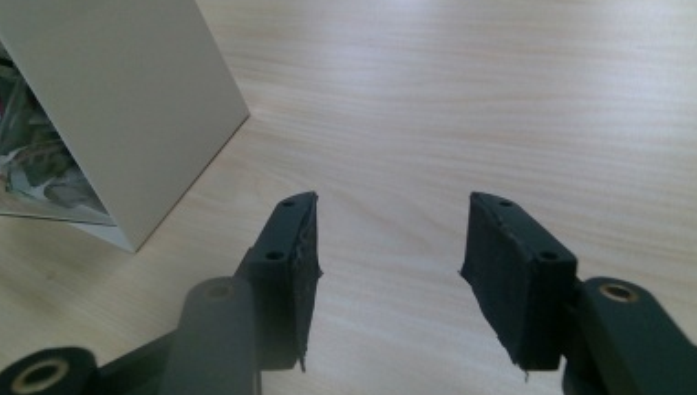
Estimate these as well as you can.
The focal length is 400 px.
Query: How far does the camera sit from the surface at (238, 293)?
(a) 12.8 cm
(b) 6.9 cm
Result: (b)
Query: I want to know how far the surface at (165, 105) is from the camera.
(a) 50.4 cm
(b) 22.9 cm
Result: (b)
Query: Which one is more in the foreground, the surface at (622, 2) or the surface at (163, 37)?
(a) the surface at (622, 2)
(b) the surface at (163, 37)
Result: (b)
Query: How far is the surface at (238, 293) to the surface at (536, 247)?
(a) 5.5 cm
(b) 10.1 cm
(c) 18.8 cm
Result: (a)
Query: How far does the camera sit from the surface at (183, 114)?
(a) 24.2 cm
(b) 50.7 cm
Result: (a)
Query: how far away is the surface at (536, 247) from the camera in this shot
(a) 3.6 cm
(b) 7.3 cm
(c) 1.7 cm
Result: (b)
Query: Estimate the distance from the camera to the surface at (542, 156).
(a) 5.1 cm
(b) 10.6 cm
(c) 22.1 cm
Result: (c)
